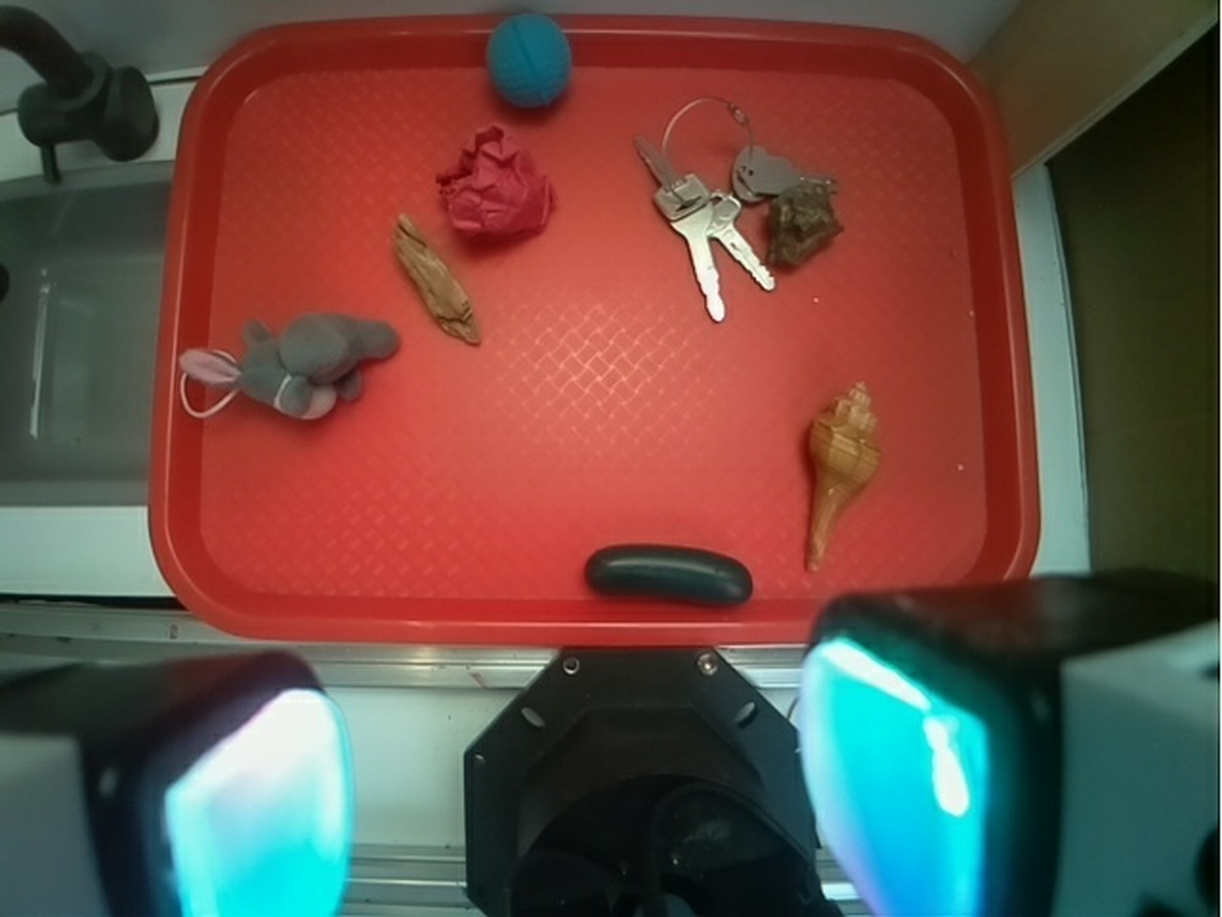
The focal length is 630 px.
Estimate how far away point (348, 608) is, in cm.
27.8
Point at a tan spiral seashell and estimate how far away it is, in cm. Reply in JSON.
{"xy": [841, 469], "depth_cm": 27.7}
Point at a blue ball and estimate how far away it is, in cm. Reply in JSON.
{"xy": [529, 58], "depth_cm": 27.7}
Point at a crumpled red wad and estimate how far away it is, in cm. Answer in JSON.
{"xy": [493, 190], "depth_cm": 26.1}
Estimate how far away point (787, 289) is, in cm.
29.9
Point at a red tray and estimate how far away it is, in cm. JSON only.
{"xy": [573, 574], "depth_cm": 28.8}
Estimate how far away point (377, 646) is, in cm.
28.4
